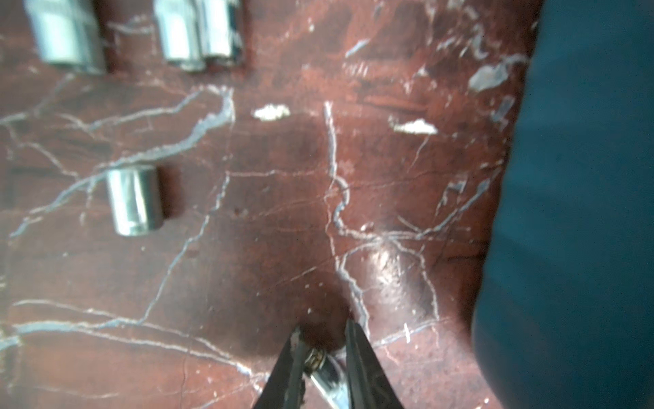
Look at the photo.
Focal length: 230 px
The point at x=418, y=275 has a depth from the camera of 9.3 cm.
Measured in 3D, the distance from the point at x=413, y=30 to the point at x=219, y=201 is 8.3 cm.
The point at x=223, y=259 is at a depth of 8.7 cm.
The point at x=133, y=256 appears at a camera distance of 8.5 cm.
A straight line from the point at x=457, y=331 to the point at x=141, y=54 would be 15.1 cm long.
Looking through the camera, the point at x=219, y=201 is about 8.2 cm away.
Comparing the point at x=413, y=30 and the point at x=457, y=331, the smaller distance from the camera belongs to the point at x=413, y=30.
